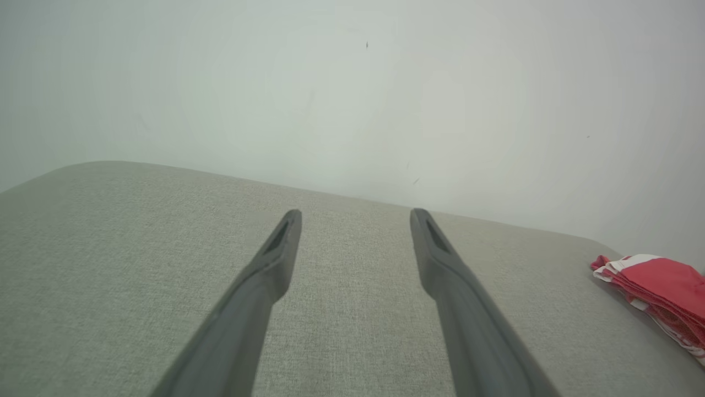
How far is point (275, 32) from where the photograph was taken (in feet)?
1.557

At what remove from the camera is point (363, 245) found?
0.329m

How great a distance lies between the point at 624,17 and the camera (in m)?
0.506

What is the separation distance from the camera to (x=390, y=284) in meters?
0.279

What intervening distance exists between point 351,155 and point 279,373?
47.5cm

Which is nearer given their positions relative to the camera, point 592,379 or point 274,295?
point 274,295

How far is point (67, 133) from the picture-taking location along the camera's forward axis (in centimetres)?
50.5

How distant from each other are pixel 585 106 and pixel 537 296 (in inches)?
21.00

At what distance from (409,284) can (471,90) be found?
0.466 metres

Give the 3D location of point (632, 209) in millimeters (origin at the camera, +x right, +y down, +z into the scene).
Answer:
(816, 0, 739)

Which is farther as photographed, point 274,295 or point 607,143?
point 607,143

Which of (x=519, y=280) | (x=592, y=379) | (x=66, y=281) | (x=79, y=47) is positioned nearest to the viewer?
(x=66, y=281)

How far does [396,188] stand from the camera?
2.101 feet

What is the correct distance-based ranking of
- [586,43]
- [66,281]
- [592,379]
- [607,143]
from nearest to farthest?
[66,281] → [592,379] → [586,43] → [607,143]

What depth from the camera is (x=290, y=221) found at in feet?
0.325

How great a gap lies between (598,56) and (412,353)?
2.398 feet

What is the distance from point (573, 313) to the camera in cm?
31.0

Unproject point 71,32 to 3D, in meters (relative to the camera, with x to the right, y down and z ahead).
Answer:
(-0.501, -0.313, 0.431)

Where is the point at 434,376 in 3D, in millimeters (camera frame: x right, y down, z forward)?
(65, 133, 207)

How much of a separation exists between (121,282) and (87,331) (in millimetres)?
45

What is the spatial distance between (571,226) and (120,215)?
0.994 m

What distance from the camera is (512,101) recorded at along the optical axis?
57.3cm

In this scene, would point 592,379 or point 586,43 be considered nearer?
point 592,379
